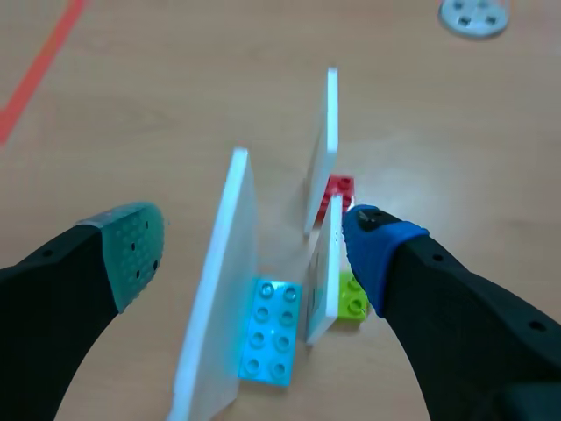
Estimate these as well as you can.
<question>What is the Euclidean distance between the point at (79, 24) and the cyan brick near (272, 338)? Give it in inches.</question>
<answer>16.7 in</answer>
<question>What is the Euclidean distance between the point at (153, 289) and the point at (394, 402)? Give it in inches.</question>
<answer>7.7 in</answer>
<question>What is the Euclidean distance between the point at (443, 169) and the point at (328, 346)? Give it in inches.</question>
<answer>7.7 in</answer>
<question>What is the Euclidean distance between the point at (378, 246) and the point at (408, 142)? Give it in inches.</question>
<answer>10.2 in</answer>
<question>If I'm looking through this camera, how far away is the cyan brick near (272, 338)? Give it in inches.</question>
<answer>9.1 in</answer>
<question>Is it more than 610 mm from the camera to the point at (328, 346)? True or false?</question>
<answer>False</answer>
